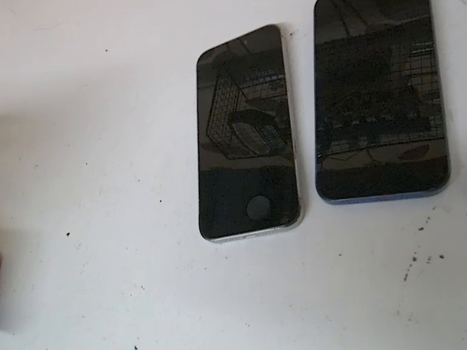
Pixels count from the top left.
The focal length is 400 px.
Panning a tight window horizontally from the larger phone at (381, 83) toward the smaller phone at (246, 134): is that a pan to the left or right?
A. left
B. right
A
If you cut the picture in two and binned the half with the larger phone at (381, 83), which half, right or left, did you bin?
A. left
B. right
B
